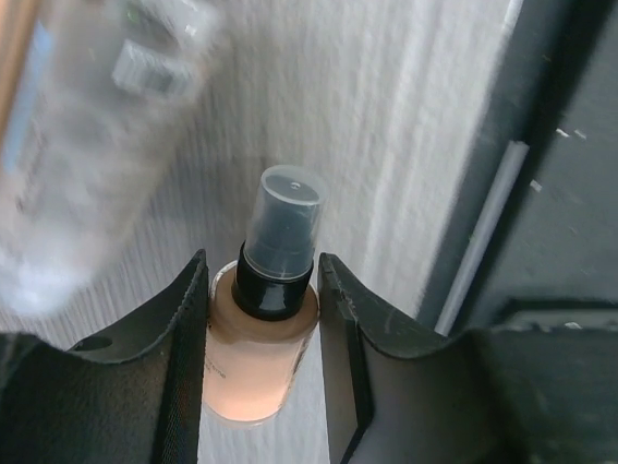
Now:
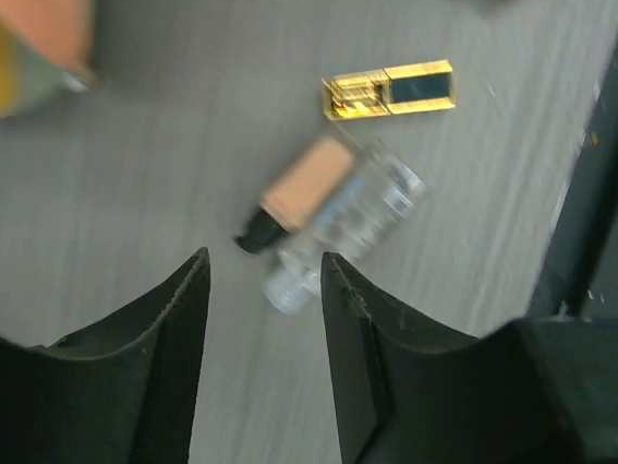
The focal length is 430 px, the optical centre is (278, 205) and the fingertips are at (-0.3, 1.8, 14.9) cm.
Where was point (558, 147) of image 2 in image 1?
out of view
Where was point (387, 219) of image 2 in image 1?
[140, 118]
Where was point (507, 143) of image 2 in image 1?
out of view
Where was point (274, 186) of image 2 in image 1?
out of view
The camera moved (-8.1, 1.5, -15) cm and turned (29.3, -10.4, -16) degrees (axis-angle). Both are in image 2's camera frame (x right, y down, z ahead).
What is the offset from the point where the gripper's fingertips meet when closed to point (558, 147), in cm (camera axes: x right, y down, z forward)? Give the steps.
In image 1: out of view, so can't triangulate
Depth ≈ 25.7 cm
Right of the camera ≈ 17.0 cm
Down from the camera ≈ -3.5 cm
From the fingertips = (right, down, depth) - fingertips = (17.0, -3.5, 25.7) - (-0.3, 1.8, 14.9) = (17.3, -5.3, 10.8) cm
Between the fingers? no
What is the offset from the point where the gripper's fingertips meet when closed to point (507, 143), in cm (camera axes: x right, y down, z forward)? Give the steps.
In image 1: out of view, so can't triangulate
Depth ≈ 26.1 cm
Right of the camera = (x - centre x) × depth / focal length = (507 - 278) × 26.1 / 430 = 13.9 cm
Down from the camera = (y - centre y) × depth / focal length = (143 - 205) × 26.1 / 430 = -3.8 cm
From the fingertips = (right, down, depth) - fingertips = (13.9, -3.8, 26.1) - (-0.3, 1.8, 14.9) = (14.2, -5.6, 11.2) cm
Between the fingers? no
